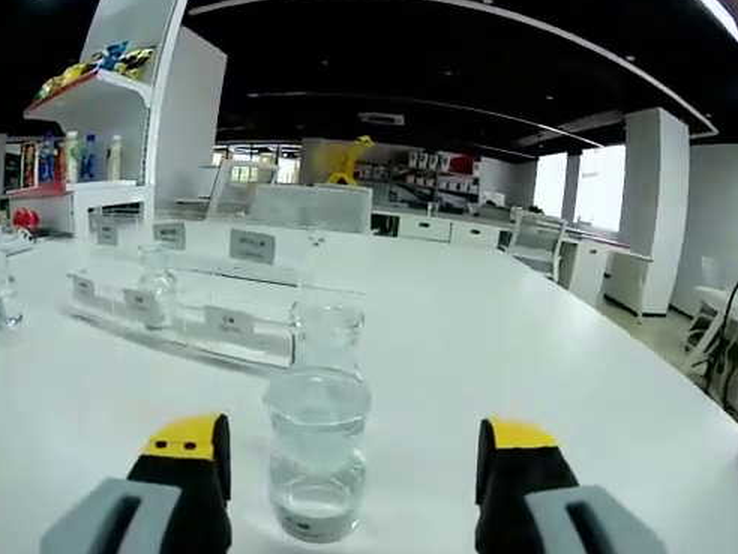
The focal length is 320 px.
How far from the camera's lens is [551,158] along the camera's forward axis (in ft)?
15.544

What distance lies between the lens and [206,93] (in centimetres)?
279.6

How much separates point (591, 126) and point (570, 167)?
37.17 inches

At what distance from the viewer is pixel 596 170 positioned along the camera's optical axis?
157.72 inches

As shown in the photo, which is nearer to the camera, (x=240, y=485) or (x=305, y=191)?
(x=240, y=485)

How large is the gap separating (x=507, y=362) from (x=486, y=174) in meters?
5.608

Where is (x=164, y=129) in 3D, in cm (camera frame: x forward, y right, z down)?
(230.0, -192.4, -138.7)

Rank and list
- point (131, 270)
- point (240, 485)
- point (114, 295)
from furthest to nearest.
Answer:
point (131, 270) → point (114, 295) → point (240, 485)

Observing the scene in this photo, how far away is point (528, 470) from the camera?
0.064 m

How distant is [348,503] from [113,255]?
15.41 inches

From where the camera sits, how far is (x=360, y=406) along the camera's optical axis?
0.369ft

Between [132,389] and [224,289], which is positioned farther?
[224,289]

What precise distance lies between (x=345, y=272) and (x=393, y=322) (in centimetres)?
23.3

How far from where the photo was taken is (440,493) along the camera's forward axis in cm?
15.5

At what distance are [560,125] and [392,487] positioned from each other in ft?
19.606

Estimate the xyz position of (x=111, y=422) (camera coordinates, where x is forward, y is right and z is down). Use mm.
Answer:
(152, -182, 107)

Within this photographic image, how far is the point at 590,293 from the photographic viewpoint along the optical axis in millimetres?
2426

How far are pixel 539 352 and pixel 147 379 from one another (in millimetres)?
420

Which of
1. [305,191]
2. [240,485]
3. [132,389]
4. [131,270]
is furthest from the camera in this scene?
[305,191]

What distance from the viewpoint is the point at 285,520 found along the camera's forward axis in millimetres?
105

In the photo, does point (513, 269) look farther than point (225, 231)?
Yes

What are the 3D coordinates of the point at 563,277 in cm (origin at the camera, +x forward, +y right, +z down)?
(248.3, 175.7, 1.1)

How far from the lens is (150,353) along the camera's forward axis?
9.76 inches
